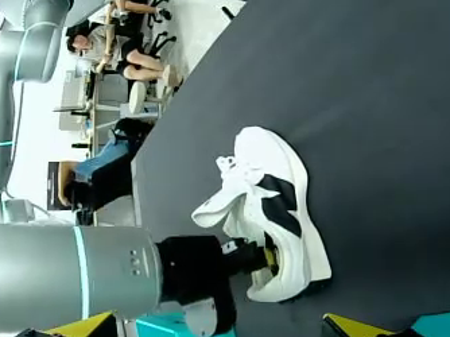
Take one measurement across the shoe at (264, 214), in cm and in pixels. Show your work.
True size ≈ 23.6 cm
Edge pixels: (224, 158), (312, 280)
Size in the image = √((312 − 224)² + (280 − 158)²) = 150 px
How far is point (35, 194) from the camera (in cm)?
285.1
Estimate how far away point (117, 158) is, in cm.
221.6
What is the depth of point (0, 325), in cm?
17.6
